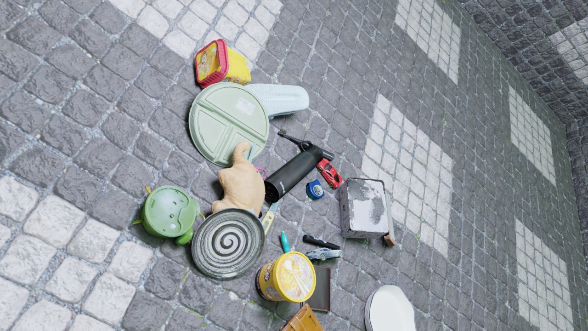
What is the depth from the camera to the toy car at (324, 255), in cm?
118.8
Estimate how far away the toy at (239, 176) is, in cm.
106.4
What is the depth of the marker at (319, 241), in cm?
121.8
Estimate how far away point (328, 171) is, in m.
1.317
